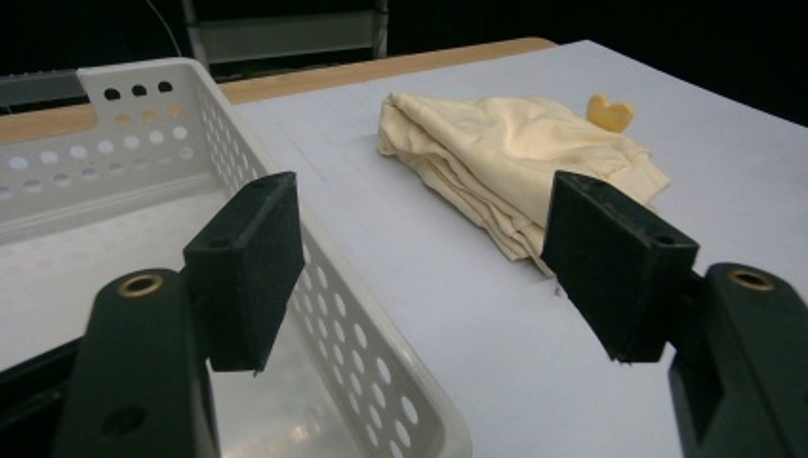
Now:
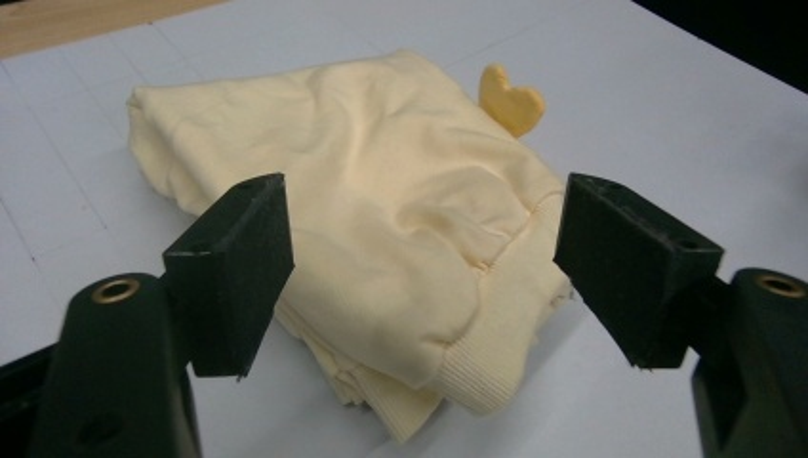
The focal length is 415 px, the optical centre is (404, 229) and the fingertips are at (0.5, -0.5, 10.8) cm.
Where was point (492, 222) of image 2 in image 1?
[606, 160]
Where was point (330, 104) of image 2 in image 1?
[492, 113]
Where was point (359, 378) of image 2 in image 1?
[528, 234]
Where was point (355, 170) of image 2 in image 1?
[511, 145]
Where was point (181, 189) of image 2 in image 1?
[415, 142]
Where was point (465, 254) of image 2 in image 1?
[592, 170]
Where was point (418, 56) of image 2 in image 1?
[543, 97]
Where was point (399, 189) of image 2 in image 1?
[540, 155]
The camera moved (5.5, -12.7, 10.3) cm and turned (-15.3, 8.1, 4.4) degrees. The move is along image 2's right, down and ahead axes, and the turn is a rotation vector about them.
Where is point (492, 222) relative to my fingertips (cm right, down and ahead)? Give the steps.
Match in image 1: (606, 160)
Lens distortion: small
Without the rotation = (606, 160) rotated by (15.3, -8.1, -4.4) degrees = (541, 31)
Disparity in y = 31 - 222 = -191 px
Pixels from centre = 31 - 229 = -198 px
Depth = (focal length × move down - pixels from centre × move ahead) / disparity = (415 × (-12.7) - (-198) × 10.3) / (-191) = (-5270.5 - (-2039.4)) / (-191) = -3231.1 / (-191) = 16.9 cm
Right of the camera = (x - centre x) × depth / focal length = (492 - 404) × 16.9 / 415 = 3.6 cm
Down from the camera = (y - centre y) × depth / focal length = (222 - 229) × 16.9 / 415 = -0.3 cm
Offset = (right, down, depth) - fingertips = (3.6, -0.3, 16.9) - (0.5, -0.5, 10.8) = (3.1, 0.2, 6.1) cm
Between the fingers? no
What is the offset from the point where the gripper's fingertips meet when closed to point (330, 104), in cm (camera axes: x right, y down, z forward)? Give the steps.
Match in image 1: (492, 113)
Lens distortion: small
Without the rotation = (492, 113) rotated by (15.3, -8.1, -4.4) degrees = (424, -21)
Disparity in y = -21 - 104 = -125 px
Pixels from centre = -21 - 229 = -250 px
Depth = (focal length × move down - pixels from centre × move ahead) / disparity = (415 × (-12.7) - (-250) × 10.3) / (-125) = (-5270.5 - (-2575)) / (-125) = -2695.5 / (-125) = 21.6 cm
Right of the camera = (x - centre x) × depth / focal length = (330 - 404) × 21.6 / 415 = -3.9 cm
Down from the camera = (y - centre y) × depth / focal length = (104 - 229) × 21.6 / 415 = -6.5 cm
Offset = (right, down, depth) - fingertips = (-3.9, -6.5, 21.6) - (0.5, -0.5, 10.8) = (-4.4, -6.0, 10.8) cm
Between the fingers? no
